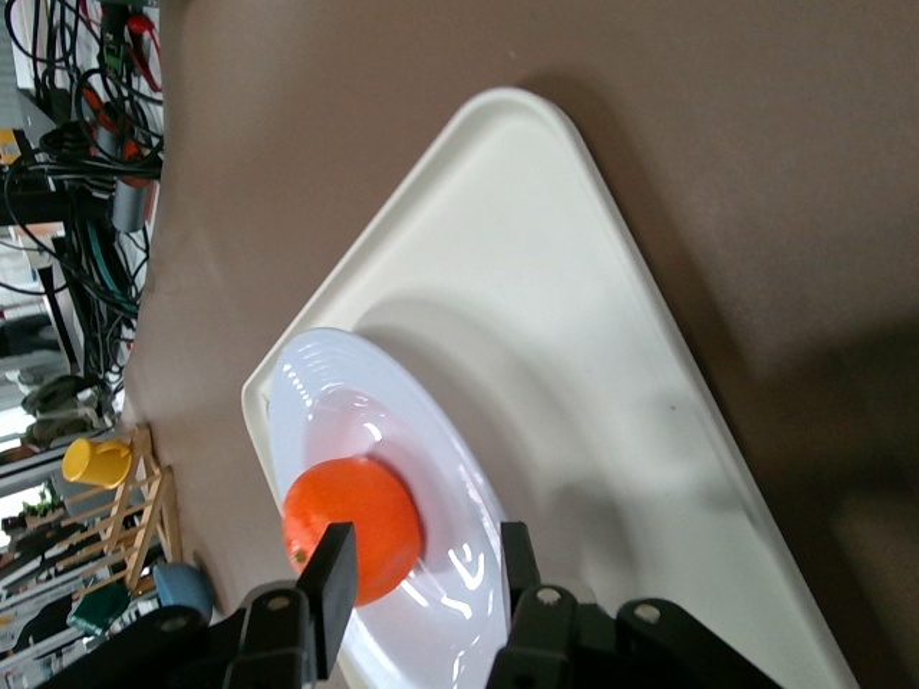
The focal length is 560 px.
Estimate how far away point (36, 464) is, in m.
1.095
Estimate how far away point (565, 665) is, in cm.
8.8
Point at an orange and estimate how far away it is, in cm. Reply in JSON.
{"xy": [349, 488], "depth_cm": 25.9}
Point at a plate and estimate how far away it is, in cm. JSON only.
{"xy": [342, 398], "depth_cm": 27.5}
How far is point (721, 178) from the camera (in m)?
0.144
